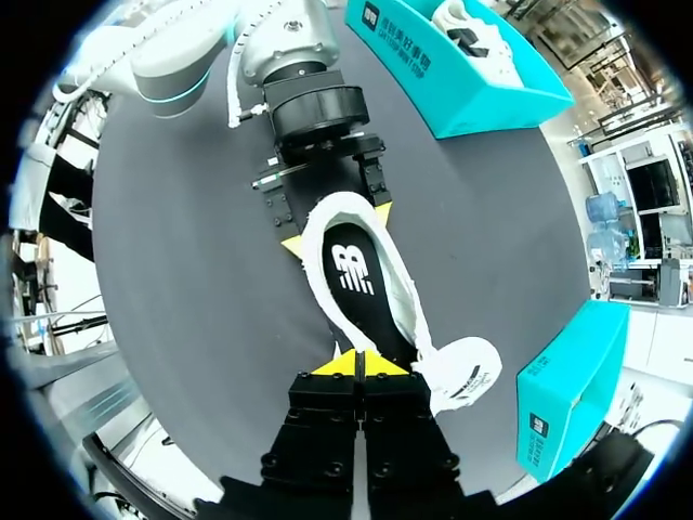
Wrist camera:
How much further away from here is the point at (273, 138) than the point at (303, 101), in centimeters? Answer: 14.3 centimetres
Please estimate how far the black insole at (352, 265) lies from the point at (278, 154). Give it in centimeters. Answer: 13.3 centimetres
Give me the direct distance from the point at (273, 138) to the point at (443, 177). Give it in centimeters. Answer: 24.1 centimetres
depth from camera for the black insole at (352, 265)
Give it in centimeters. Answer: 23.0 centimetres
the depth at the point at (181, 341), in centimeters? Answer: 23.8 centimetres
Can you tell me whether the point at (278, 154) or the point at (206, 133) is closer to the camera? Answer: The point at (278, 154)
